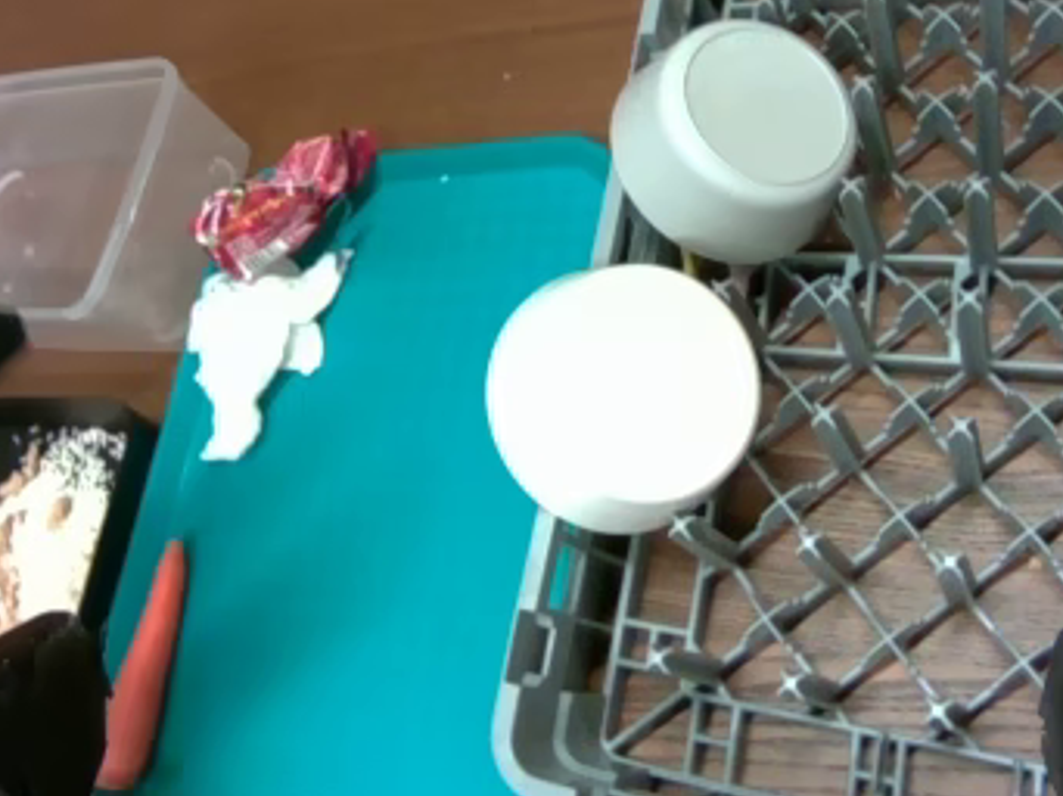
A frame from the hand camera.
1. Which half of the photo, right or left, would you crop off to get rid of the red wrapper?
Left.
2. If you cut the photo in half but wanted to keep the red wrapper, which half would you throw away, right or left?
Right.
